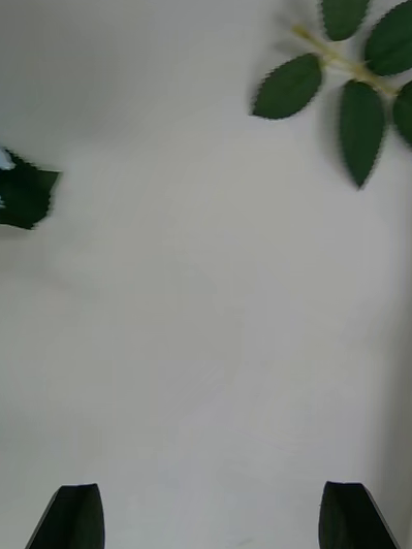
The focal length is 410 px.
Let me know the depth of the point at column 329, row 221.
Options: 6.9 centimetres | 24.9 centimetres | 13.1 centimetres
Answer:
24.9 centimetres
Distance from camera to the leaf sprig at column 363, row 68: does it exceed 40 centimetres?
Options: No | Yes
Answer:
No
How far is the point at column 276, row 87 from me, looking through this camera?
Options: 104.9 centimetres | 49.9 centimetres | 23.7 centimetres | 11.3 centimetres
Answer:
23.7 centimetres
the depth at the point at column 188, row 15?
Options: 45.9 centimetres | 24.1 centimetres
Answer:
24.1 centimetres
